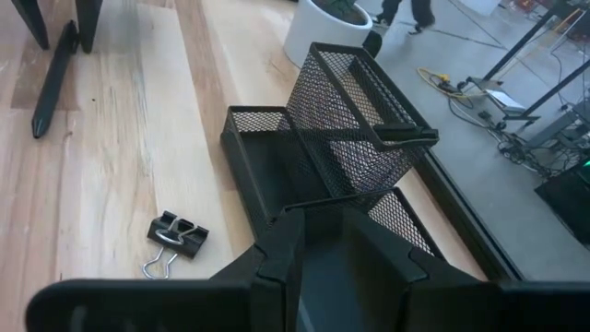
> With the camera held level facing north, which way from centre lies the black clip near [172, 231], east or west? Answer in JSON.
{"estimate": "west"}
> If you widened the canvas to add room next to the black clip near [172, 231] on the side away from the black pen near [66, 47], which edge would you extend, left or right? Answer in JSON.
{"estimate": "right"}
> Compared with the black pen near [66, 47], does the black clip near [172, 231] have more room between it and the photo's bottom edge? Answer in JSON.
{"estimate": "no"}
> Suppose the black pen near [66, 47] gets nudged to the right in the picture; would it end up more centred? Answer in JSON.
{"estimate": "yes"}
